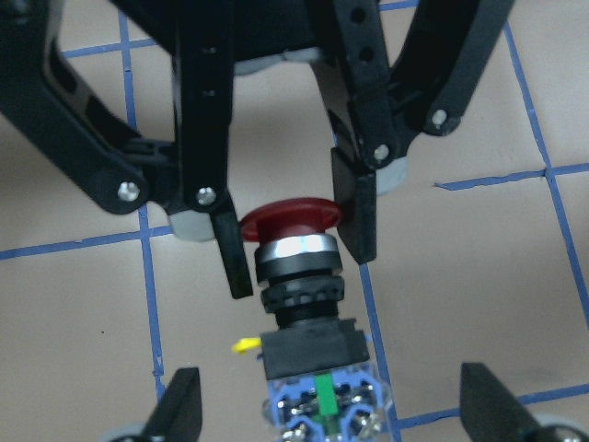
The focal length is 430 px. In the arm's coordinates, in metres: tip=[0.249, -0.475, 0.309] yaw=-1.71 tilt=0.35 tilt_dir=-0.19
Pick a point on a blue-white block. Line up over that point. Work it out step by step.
Blue-white block: at (324, 402)
Where the gripper would land: (327, 375)
Error right in the image ≈ -0.004 m
Error up in the image ≈ -0.004 m
Image right, in the arm's axes = (cos(yaw), sin(yaw)) = (cos(-1.71), sin(-1.71)) = (-0.139, -0.990)
Image up, in the arm's axes = (-sin(yaw), cos(yaw)) = (0.990, -0.139)
Move = error right * image right + error up * image up = -0.004 * (-0.139, -0.990) + (-0.004) * (0.990, -0.139) = (-0.003, 0.005) m
New position = tip + move = (0.249, -0.475) + (-0.003, 0.005) = (0.246, -0.470) m
Distance to move = sqrt((-0.003)^2 + 0.005^2) = 0.006 m
Lined up before the move (within 0.02 m)? 0.006 < 0.02, so yes
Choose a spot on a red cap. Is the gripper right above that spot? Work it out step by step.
Red cap: at (290, 216)
Where the gripper would land: (327, 375)
Error right in the image ≈ -0.012 m
Error up in the image ≈ 0.053 m
Image right, in the arm's axes = (cos(yaw), sin(yaw)) = (cos(-1.71), sin(-1.71)) = (-0.139, -0.990)
Image up, in the arm's axes = (-sin(yaw), cos(yaw)) = (0.990, -0.139)
Move = error right * image right + error up * image up = -0.012 * (-0.139, -0.990) + 0.053 * (0.990, -0.139) = (0.054, 0.005) m
New position = tip + move = (0.249, -0.475) + (0.054, 0.005) = (0.303, -0.470) m
Distance to move = sqrt(0.054^2 + 0.005^2) = 0.054 m
Lined up (within 0.02 m)? 0.054 >= 0.02, so no
